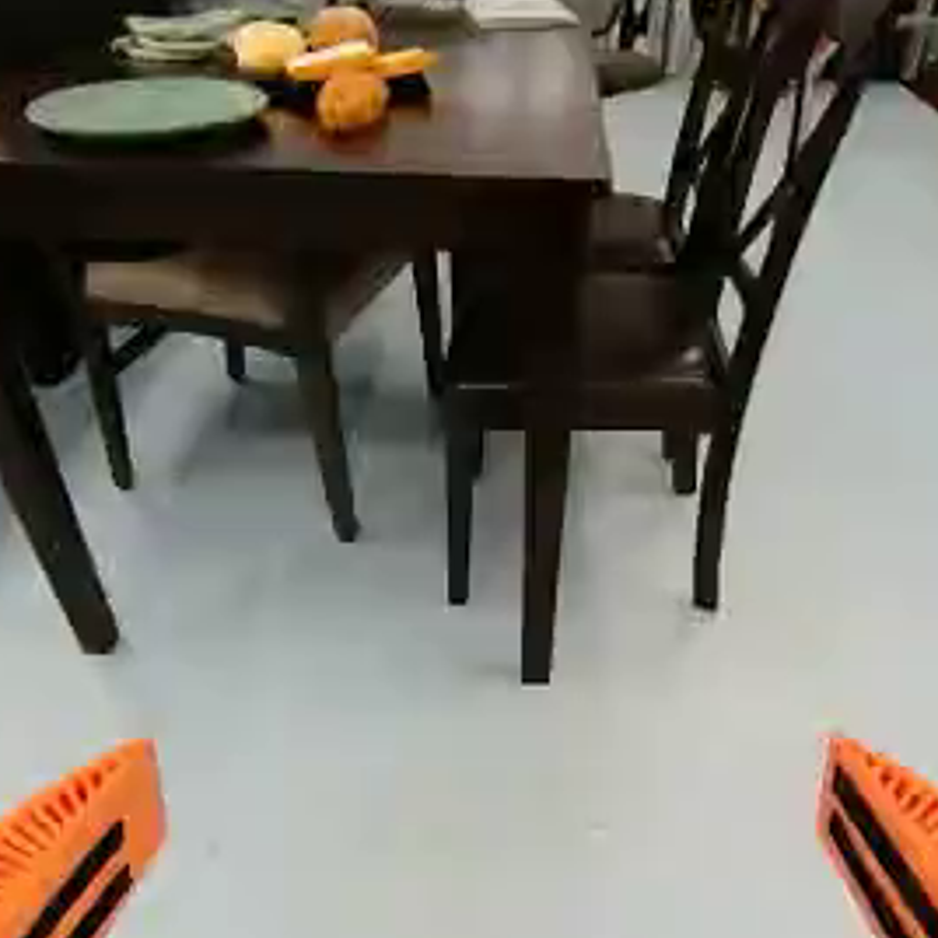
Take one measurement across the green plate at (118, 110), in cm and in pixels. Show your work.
True size ~ 24.8 cm
Edges: (29, 110), (260, 110)
Size in the image = 260 - 29 = 231 px
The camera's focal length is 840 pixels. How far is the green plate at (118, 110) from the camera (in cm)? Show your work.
Distance = focal length * true size / size in the image = 840 * 24.8 / 231 = 90.2 cm
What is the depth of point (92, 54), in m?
1.270
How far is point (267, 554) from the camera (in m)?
1.496
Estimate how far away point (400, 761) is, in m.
1.157
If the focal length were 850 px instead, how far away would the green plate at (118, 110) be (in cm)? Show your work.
Distance = focal length * true size / size in the image = 850 * 24.8 / 231 = 91.3 cm
